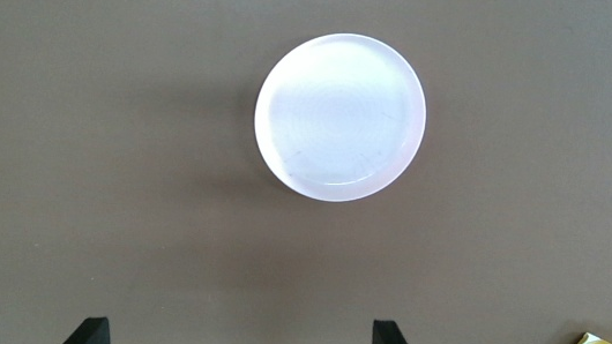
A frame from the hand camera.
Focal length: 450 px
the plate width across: 18.7cm
